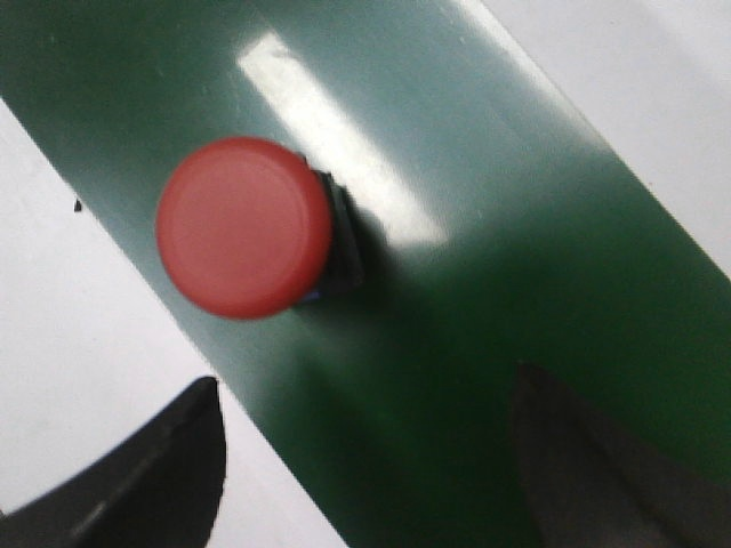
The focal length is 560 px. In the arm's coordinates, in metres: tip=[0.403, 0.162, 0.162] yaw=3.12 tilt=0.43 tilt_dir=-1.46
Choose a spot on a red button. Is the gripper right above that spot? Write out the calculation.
Red button: at (244, 231)
Where the gripper would land: (387, 369)
Gap right in the image ≈ -0.024 m
Gap up in the image ≈ 0.036 m
Image right, in the arm's axes = (cos(yaw), sin(yaw)) = (cos(3.12), sin(3.12)) = (-1.000, 0.022)
Image up, in the arm's axes = (-sin(yaw), cos(yaw)) = (-0.022, -1.000)
Move = gap right * image right + gap up * image up = -0.024 * (-1.000, 0.022) + 0.036 * (-0.022, -1.000) = (0.023, -0.037) m
Goal = tip + move = (0.403, 0.162) + (0.023, -0.037) = (0.426, 0.125) m
Length of the move = sqrt(0.023^2 + (-0.037)^2) = 0.044 m
Lined up (within 0.02 m)? 0.044 >= 0.02, so no
